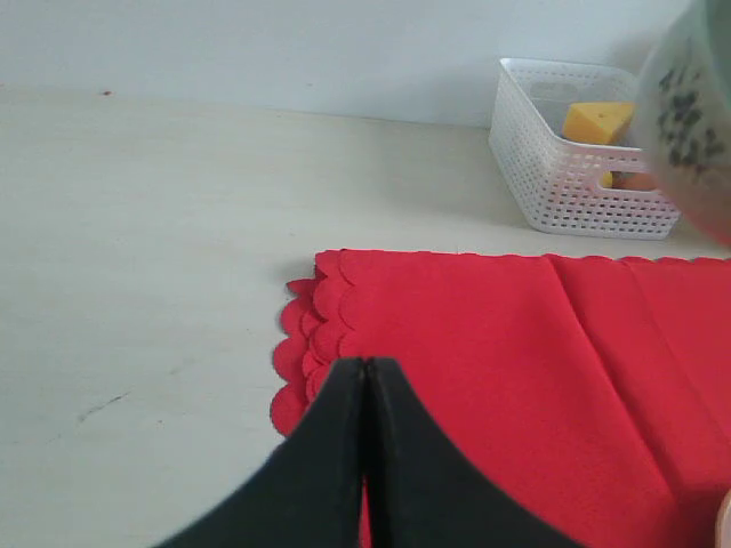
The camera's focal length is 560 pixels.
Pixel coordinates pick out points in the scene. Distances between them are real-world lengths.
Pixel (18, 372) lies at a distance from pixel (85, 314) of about 5.3 centimetres.
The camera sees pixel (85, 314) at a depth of 36.4 centimetres.
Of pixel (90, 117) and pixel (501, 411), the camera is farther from pixel (90, 117).
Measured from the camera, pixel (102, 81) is 63.7 centimetres away.
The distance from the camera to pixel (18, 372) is 32.2 centimetres.
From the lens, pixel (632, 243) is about 50.2 centimetres away.
